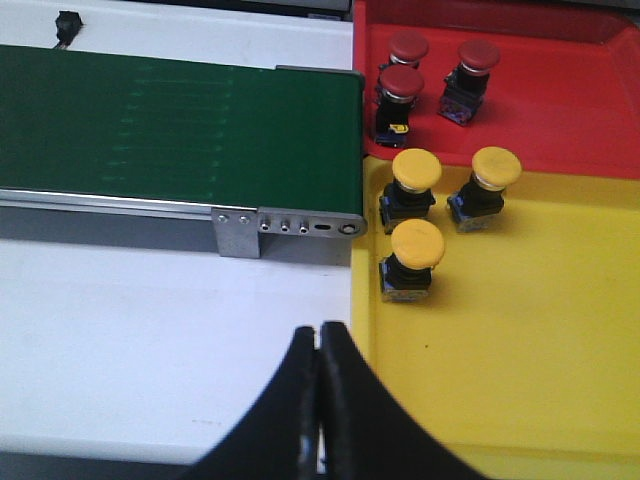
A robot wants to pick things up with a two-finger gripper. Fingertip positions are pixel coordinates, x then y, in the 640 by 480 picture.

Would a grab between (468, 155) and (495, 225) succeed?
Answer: Yes

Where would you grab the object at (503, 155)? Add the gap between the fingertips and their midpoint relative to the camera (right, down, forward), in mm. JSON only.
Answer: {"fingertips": [[451, 191], [518, 184]], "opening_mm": 57, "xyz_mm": [138, -33, 404]}

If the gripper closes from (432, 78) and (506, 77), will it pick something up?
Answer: Yes

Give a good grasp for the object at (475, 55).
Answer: [[439, 70], [499, 88]]

